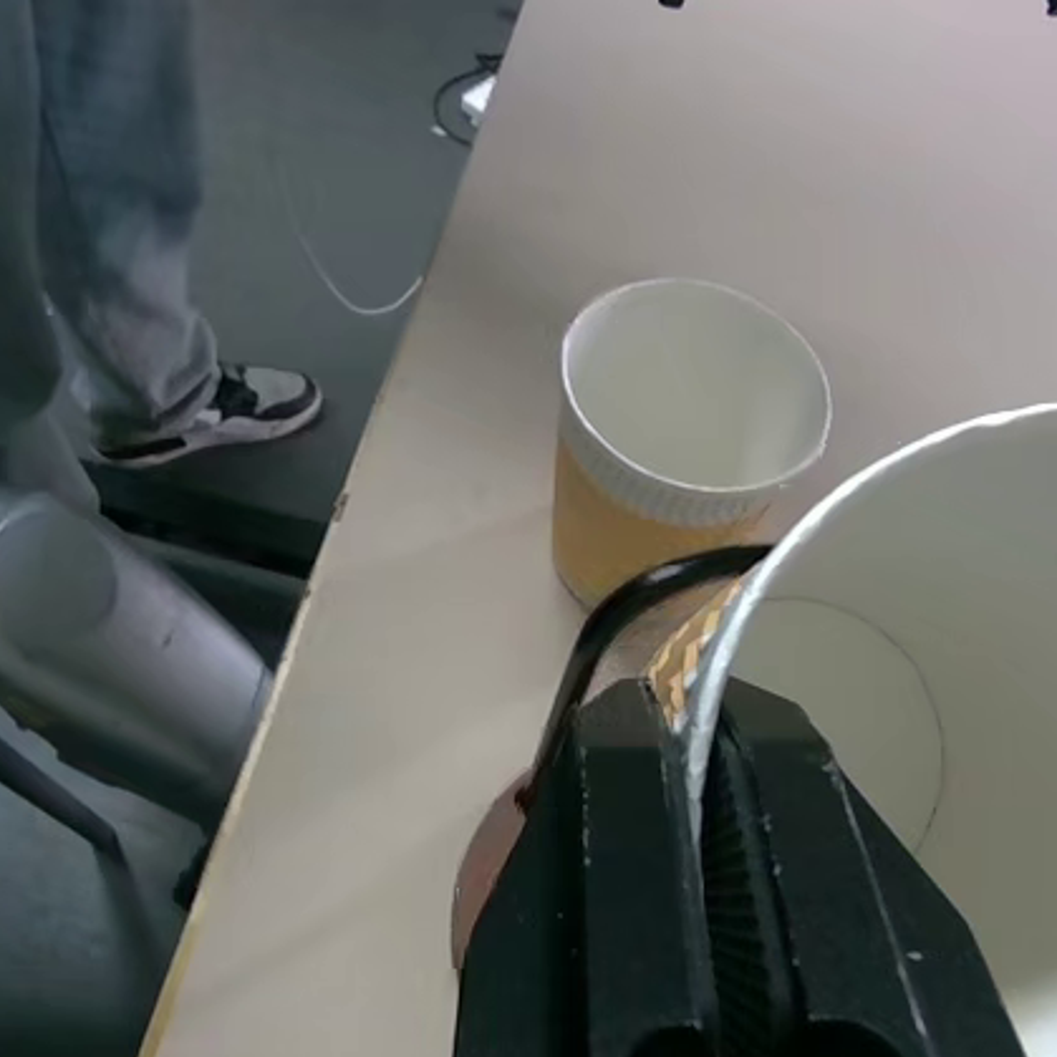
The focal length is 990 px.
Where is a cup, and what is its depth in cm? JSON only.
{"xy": [697, 397], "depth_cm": 29.3}
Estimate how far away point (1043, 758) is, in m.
0.134
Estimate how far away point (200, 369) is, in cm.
119.6
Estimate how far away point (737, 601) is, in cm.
8.6
